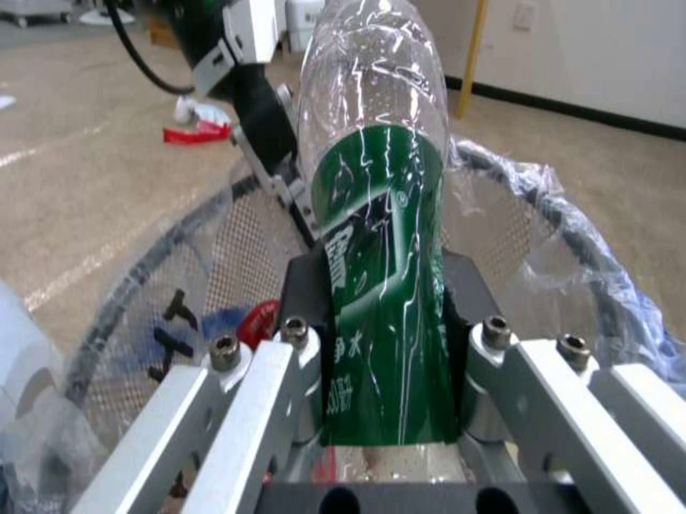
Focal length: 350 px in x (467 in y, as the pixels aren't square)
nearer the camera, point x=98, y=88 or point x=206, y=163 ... point x=206, y=163
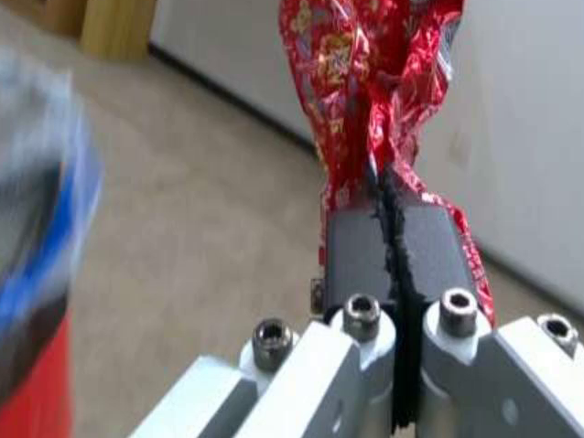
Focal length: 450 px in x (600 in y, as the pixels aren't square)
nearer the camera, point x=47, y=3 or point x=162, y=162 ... point x=162, y=162
